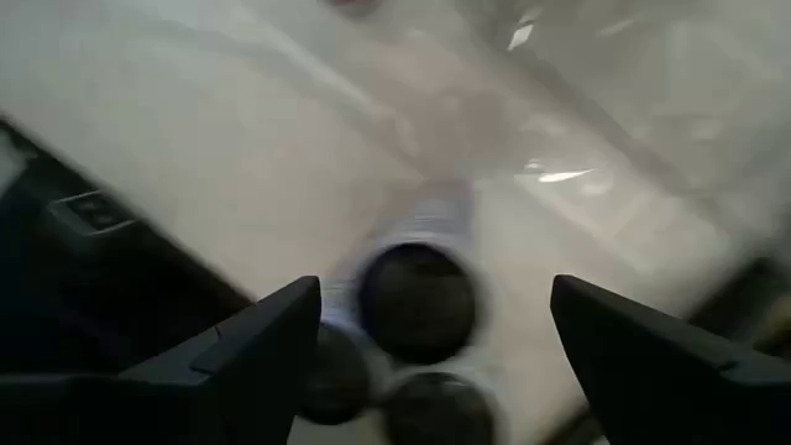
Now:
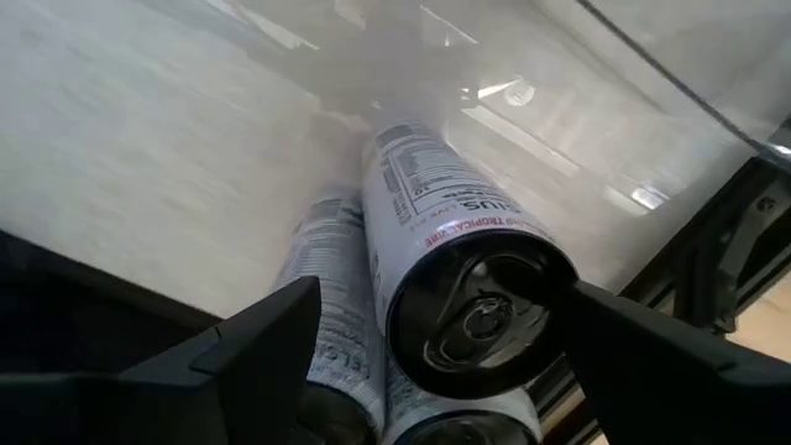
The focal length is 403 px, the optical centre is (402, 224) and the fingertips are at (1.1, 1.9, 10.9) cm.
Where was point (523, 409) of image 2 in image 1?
[491, 385]
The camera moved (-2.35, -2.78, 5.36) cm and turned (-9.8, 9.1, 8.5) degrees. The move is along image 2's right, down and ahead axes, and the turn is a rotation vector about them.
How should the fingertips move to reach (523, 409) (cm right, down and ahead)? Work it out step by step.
Match in image 1: (491, 385)
Lens distortion: small
Corrected for the turn = (491, 385) rotated by (9.8, -9.1, -8.5) degrees = (439, 298)
Disparity in y = 298 - 409 = -111 px
Pixels from centre = 298 - 224 = 74 px
Depth = (focal length * move down - pixels from centre * move ahead) / disparity = (403 * (-2.78) - 74 * 5.36) / (-111) = (-1120.34 - 396.64) / (-111) = -1516.98 / (-111) = 13.7 cm
Right of the camera = (x - centre x) * depth / focal length = (523 - 402) * 13.7 / 403 = 4.1 cm
Down from the camera = (y - centre y) * depth / focal length = (409 - 224) * 13.7 / 403 = 6.3 cm
Offset = (right, down, depth) - fingertips = (4.1, 6.3, 13.7) - (1.1, 1.9, 10.9) = (3.0, 4.4, 2.8) cm
Is that point where the fingertips would close? no
